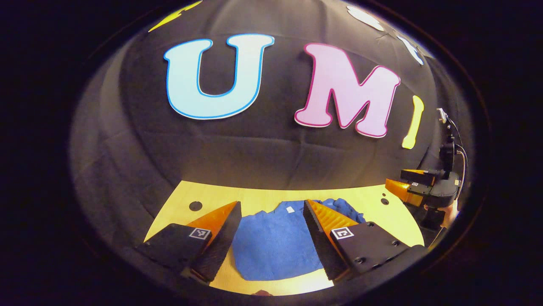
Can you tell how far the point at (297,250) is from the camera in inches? 11.3 inches.
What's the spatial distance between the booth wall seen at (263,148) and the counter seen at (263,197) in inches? roughly 8.8 inches
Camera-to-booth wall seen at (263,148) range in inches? About 17.0 inches.
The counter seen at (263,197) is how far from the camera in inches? That's 19.8 inches.
